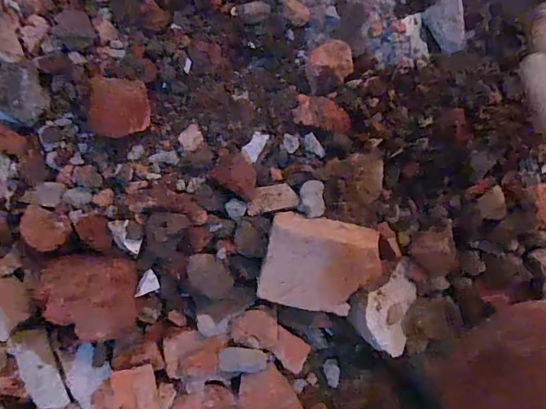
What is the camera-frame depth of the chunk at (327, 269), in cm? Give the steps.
Edge pixels: (267, 248), (382, 274)
Actual span across the line of sight ≈ 12.1 cm
Span in pixels = √((382 − 267)² + (274 − 248)²) = 118 px
Focal length ≈ 430 px
Distance = focal length × actual span ÷ span in pixels = 430 × 12.1 ÷ 118 = 44.1 cm
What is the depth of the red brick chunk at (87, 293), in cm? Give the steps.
Edge pixels: (35, 296), (135, 296)
Actual span across the line of sight ≈ 10.2 cm
Span in pixels = 135 − 35 = 100 px
Distance = focal length × actual span ÷ span in pixels = 430 × 10.2 ÷ 100 = 43.9 cm
